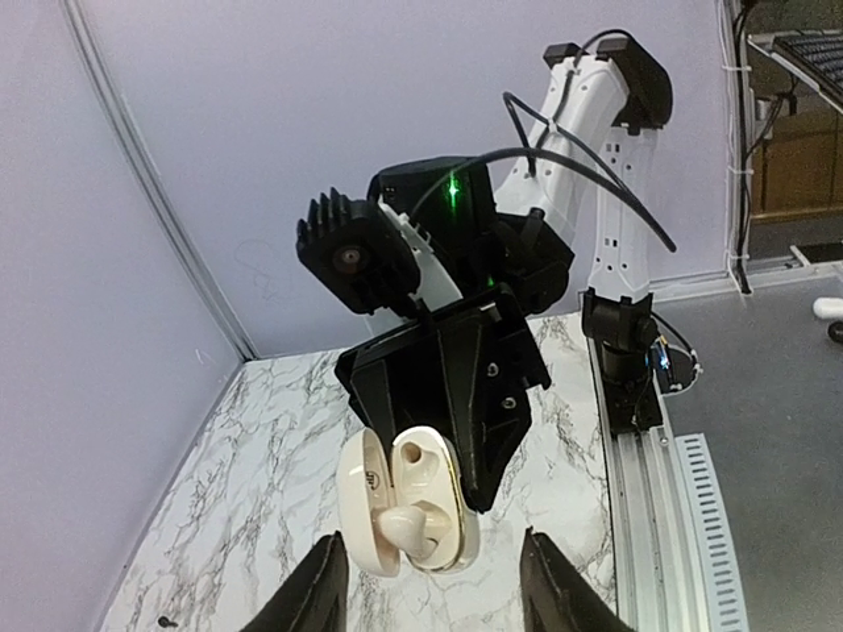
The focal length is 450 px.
how much do we shift the wrist sideways to center the fingers on the charging case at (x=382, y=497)
Answer: Left 1.7 cm
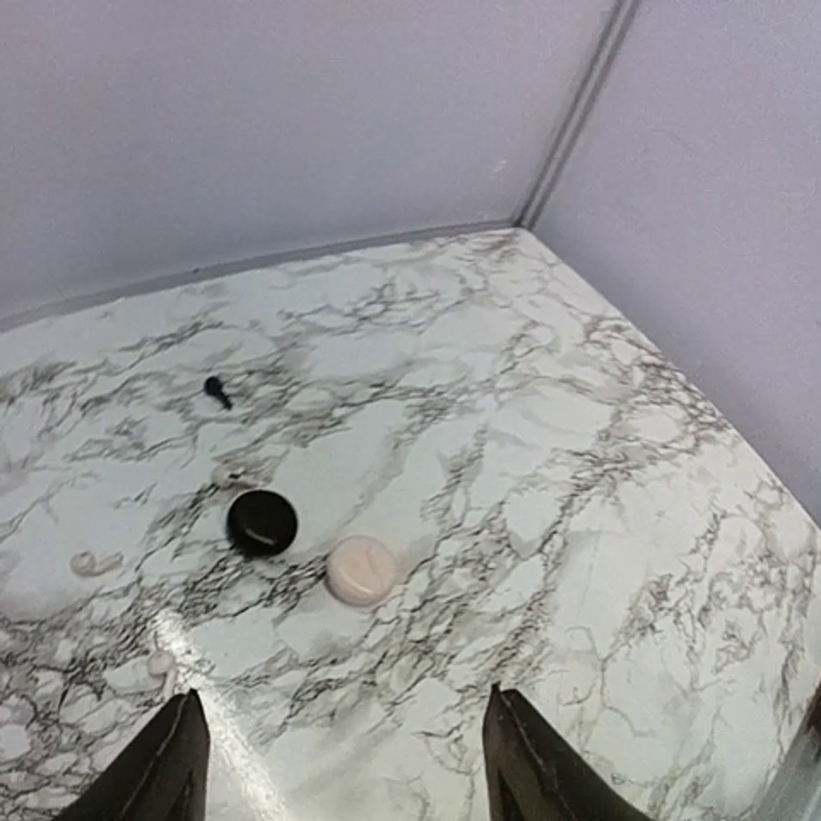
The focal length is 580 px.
how much do we shift the wrist sideways to center the fingers on the glossy black round puck
Answer: Left 5.4 cm
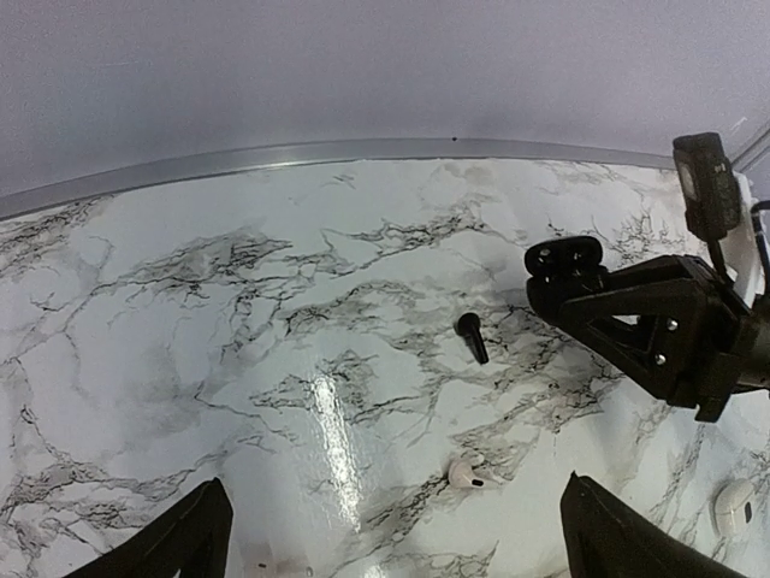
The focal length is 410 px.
how much do we shift the wrist sideways to center the fingers on the earbud at (x=463, y=476)
Answer: Right 3.9 cm
